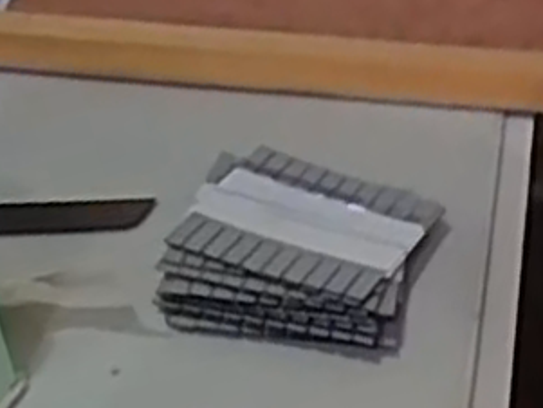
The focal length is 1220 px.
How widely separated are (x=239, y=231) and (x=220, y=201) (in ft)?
0.072

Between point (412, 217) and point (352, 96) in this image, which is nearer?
point (412, 217)

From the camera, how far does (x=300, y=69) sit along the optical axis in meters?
0.528

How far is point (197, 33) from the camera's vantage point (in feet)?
1.786

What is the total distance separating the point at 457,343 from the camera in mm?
428

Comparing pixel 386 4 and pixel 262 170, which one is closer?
pixel 262 170

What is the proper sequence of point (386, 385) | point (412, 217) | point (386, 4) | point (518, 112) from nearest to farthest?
1. point (386, 385)
2. point (412, 217)
3. point (518, 112)
4. point (386, 4)

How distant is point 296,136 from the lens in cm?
56.5

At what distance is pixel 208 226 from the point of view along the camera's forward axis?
44.8 centimetres

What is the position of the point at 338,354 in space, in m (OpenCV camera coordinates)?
(0.023, 0.052, 0.420)

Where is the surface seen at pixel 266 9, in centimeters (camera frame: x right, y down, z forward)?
(-0.3, -9.4, 58.8)

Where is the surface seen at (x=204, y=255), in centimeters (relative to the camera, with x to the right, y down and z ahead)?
(-2.4, 1.8, 43.6)

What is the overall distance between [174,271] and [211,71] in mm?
138

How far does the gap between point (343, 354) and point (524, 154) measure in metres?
0.156

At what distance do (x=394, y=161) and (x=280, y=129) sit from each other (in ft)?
0.180

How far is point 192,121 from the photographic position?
55.7cm

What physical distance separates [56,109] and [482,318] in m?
0.227

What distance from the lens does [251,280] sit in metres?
0.426

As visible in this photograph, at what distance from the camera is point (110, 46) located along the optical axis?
546mm

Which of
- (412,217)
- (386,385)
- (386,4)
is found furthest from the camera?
(386,4)

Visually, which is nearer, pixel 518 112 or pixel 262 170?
pixel 262 170

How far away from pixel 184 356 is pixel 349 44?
17.8 centimetres

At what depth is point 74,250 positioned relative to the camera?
0.460 m
